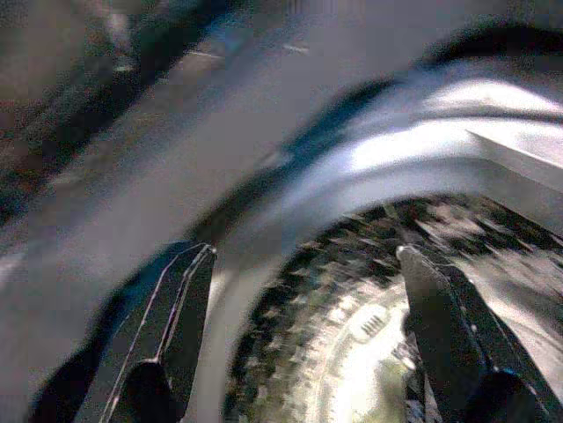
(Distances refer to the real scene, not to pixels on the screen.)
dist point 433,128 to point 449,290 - 0.201m
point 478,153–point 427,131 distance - 0.037m
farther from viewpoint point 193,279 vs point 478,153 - Point 478,153
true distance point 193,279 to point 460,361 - 0.062m
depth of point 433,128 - 0.252m
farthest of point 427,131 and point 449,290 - Point 427,131
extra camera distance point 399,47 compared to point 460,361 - 0.143m
